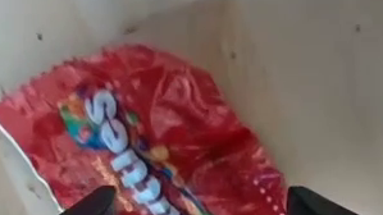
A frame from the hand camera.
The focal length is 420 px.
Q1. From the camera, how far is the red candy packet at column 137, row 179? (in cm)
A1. Approx. 11.8 cm.

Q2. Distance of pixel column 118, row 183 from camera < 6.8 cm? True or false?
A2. False.

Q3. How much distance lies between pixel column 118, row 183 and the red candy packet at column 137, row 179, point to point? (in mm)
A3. Approx. 6 mm.

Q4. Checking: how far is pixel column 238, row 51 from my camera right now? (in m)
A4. Approx. 0.120 m.

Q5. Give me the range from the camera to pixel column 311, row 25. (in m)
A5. Approx. 0.117 m.

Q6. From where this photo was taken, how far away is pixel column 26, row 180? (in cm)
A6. Approx. 13.3 cm.

